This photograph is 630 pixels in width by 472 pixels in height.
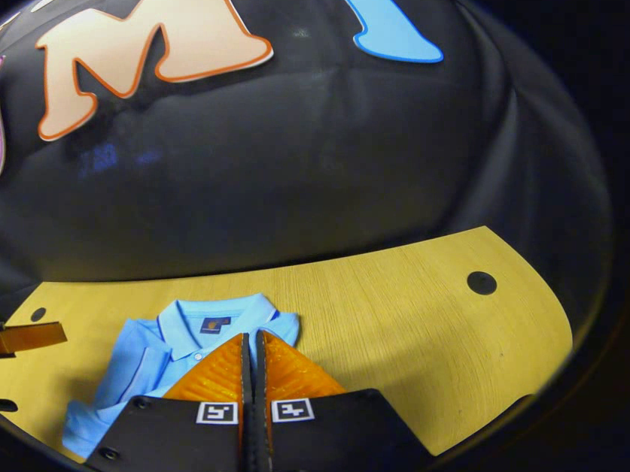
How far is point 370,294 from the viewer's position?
31.6 centimetres

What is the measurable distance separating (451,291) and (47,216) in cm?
65.9

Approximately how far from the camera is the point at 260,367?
0.315 ft

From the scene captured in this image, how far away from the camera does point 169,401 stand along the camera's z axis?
5.3 centimetres

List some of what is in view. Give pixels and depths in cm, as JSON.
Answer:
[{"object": "collar", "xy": [210, 321], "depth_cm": 28.9}]

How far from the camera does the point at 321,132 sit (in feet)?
0.896

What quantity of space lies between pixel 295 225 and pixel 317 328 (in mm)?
162

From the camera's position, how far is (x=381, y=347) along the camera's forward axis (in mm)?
239

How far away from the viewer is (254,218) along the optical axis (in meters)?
0.318

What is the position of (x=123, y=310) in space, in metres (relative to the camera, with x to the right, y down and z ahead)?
(-0.298, 0.145, 0.281)

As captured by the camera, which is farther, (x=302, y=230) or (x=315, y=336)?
(x=302, y=230)

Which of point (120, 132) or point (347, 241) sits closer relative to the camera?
point (120, 132)

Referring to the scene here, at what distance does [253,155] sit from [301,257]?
19.1 centimetres

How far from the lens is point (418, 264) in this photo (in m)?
0.359

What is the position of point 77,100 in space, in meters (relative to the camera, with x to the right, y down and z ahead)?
(-0.287, -0.207, 0.141)

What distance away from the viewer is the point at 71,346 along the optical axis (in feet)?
0.600

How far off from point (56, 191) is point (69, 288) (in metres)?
0.264
